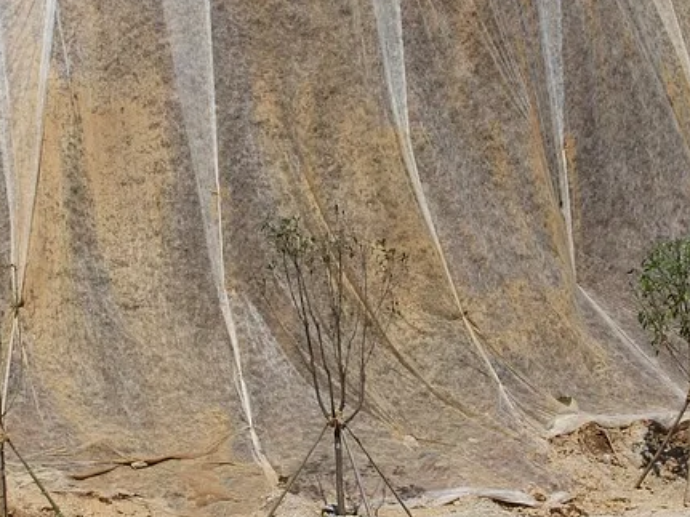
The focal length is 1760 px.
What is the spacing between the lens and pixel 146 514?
16.5m

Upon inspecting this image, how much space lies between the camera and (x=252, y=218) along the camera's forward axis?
19573 millimetres

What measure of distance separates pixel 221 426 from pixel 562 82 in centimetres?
710

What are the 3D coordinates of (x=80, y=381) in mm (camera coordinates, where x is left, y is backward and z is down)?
(2723, -18160, 1270)

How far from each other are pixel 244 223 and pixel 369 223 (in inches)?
58.9

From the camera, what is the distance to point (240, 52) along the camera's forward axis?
20.1 m

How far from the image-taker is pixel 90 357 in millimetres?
18372

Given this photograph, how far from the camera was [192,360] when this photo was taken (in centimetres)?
1854

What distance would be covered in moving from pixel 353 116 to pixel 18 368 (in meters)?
4.99

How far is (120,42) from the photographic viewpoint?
19.8m

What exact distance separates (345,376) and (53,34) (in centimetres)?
541

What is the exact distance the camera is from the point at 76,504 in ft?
53.8

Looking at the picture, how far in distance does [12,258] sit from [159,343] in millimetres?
1828

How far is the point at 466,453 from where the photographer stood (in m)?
18.0

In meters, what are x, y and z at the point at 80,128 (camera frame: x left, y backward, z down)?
(2.94, -19.50, -1.44)

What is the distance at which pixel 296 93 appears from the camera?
20314mm

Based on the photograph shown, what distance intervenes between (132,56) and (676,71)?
7.85 m

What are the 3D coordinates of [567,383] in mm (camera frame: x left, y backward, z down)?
(-2485, -19803, 1393)

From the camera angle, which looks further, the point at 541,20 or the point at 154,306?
the point at 541,20

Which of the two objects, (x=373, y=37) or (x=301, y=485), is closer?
(x=301, y=485)
